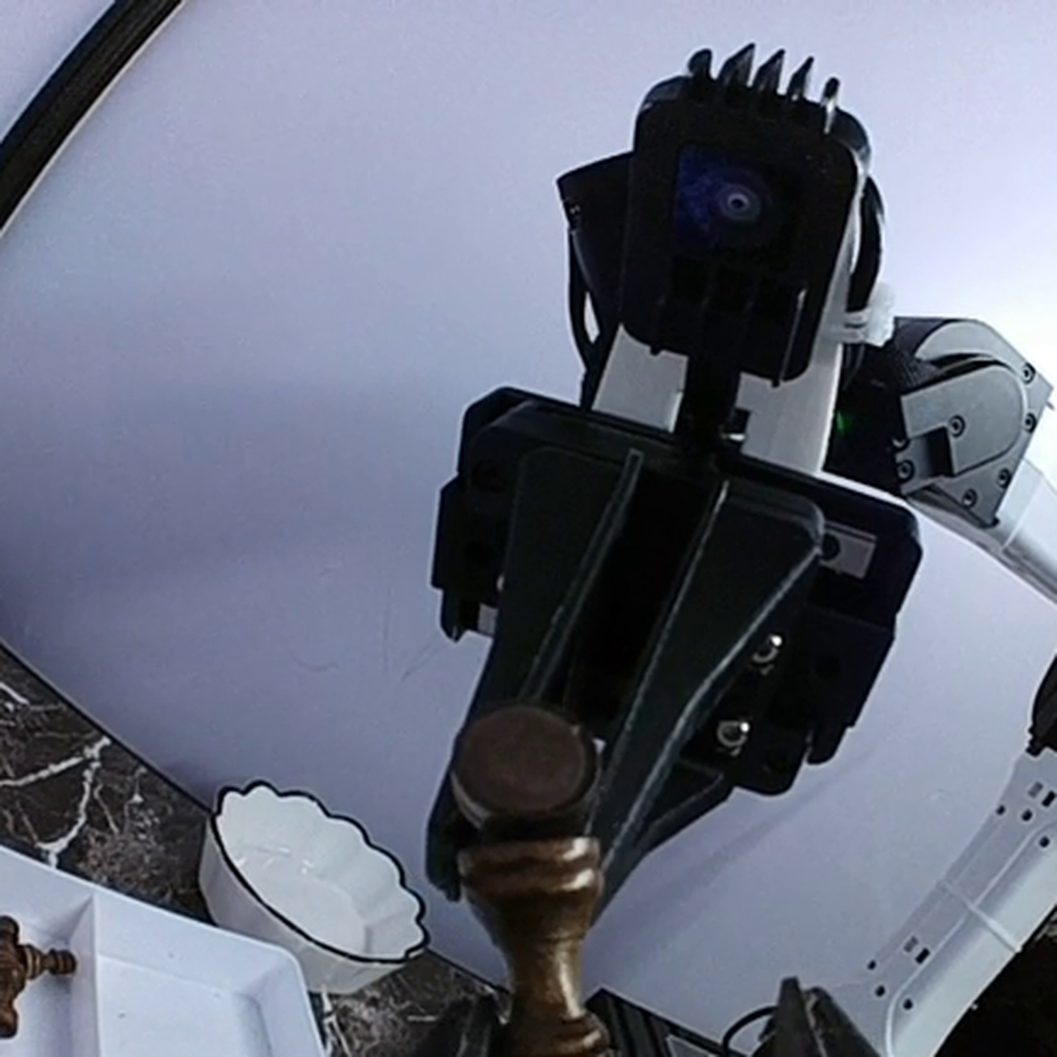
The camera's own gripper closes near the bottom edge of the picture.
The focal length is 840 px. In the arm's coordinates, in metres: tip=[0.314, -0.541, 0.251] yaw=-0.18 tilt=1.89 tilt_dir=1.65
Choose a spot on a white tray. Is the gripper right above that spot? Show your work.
White tray: pixel (179, 1046)
Spot straight below the gripper: below the picture
Gap right in the picture ≈ -0.072 m
Gap up in the picture ≈ 0.189 m
Picture right, in the arm's axes = (cos(yaw), sin(yaw)) = (cos(-0.18), sin(-0.18)) = (0.984, -0.179)
Picture up, in the arm's axes = (-sin(yaw), cos(yaw)) = (0.179, 0.984)
Move = gap right × picture right + gap up × picture up = -0.072 × (0.984, -0.179) + 0.189 × (0.179, 0.984) = (-0.037, 0.199) m
New position = tip + move = (0.314, -0.541) + (-0.037, 0.199) = (0.277, -0.342) m
Distance to move = √((-0.037)² + 0.199²) = 0.202 m
Lined up (within 0.02 m)? 0.202 ≥ 0.02, so no
